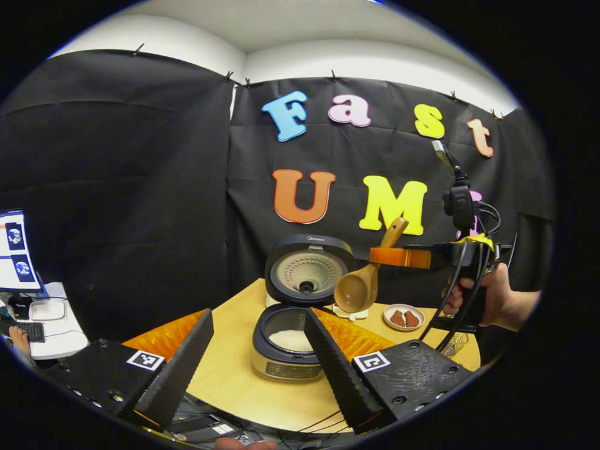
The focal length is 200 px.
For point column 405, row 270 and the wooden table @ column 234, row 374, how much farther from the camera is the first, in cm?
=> 52.4
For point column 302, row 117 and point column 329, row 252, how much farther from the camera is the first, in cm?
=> 49.9
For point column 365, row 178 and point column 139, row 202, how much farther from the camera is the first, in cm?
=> 28.8
